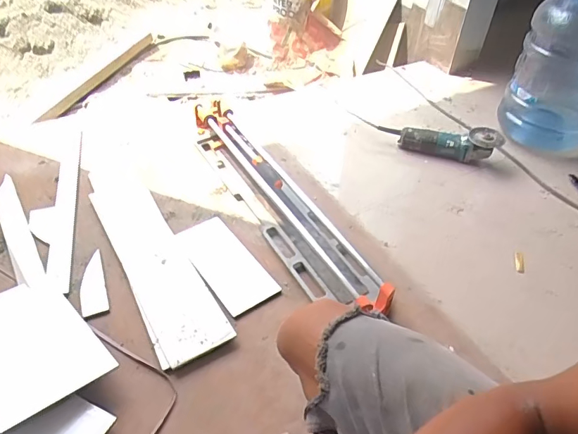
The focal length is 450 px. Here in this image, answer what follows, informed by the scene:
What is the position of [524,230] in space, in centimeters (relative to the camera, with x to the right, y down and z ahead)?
(54.3, 3.2, 103.6)

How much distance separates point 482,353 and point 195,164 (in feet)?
2.517

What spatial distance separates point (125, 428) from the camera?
0.671 meters

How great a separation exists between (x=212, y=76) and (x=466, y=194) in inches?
45.45

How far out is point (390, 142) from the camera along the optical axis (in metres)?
1.258

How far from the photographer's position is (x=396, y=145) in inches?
49.30

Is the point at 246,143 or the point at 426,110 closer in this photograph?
the point at 246,143

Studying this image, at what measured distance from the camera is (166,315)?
81.3cm

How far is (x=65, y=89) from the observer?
1.738 meters

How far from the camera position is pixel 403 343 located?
47.5 cm

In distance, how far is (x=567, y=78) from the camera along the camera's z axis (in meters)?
1.149

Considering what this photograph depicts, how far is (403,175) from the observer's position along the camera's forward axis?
1.266 meters

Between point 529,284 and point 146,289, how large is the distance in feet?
2.517

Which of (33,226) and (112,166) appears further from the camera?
(112,166)

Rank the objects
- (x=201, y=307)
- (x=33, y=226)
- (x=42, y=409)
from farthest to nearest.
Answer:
(x=33, y=226) > (x=201, y=307) > (x=42, y=409)

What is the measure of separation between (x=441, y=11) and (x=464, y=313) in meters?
1.010

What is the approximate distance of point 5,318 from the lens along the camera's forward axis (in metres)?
0.777

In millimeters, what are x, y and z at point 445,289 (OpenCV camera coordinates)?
(315, 147, 906)

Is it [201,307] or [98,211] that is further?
[98,211]

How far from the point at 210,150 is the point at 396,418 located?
88.3cm

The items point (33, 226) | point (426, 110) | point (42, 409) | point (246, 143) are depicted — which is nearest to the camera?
point (42, 409)

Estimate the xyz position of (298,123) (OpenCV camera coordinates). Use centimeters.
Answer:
(2.8, -29.1, 140.4)

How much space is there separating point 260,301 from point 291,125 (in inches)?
28.40
